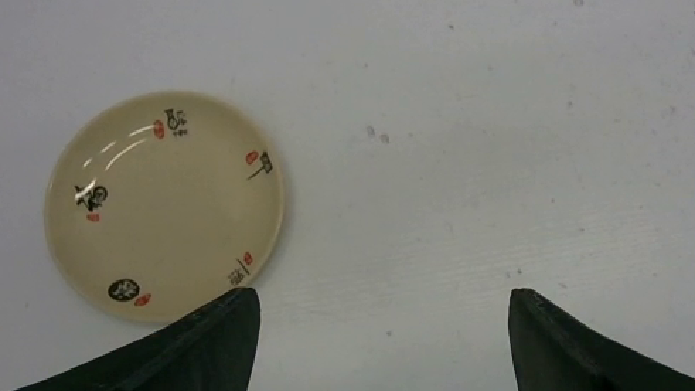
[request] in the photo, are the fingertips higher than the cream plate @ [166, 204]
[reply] no
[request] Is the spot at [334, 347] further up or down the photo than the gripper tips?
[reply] down
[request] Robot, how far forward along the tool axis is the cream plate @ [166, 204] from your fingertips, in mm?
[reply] roughly 164 mm
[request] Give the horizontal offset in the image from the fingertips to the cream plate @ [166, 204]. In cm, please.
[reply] left: 14.8 cm
